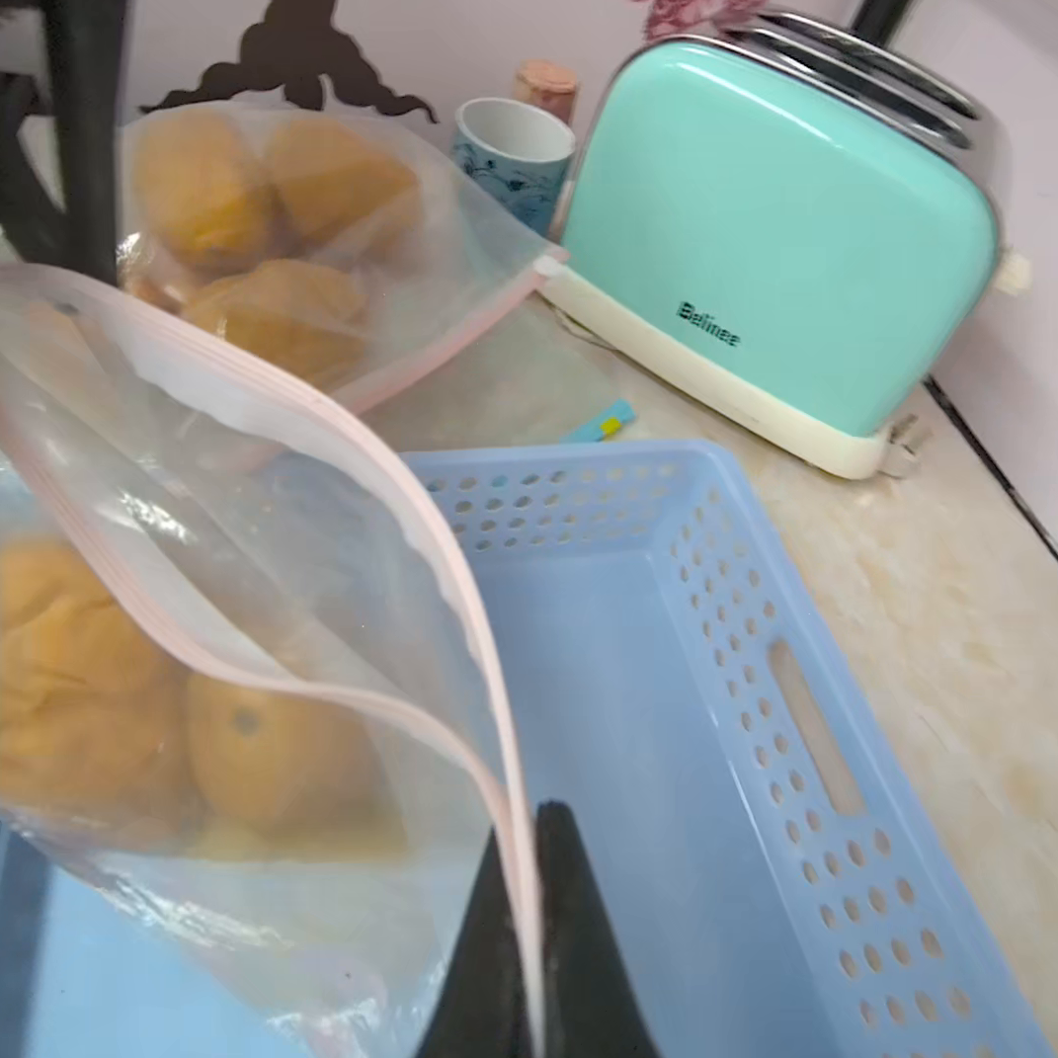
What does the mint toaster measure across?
23.7 cm
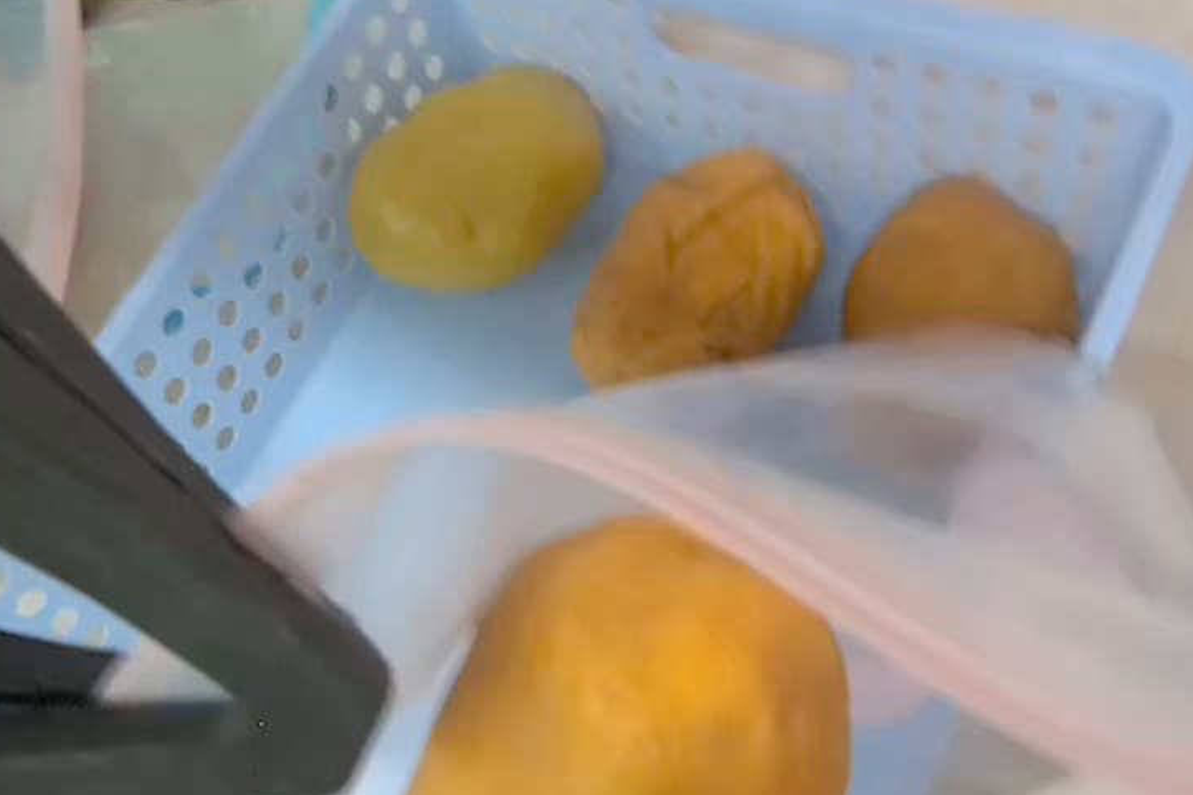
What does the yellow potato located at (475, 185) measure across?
6.2 cm
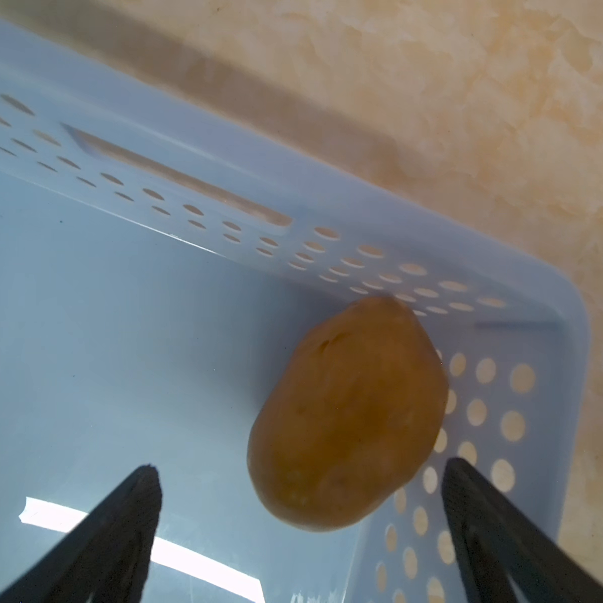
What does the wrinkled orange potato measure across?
6.0 cm
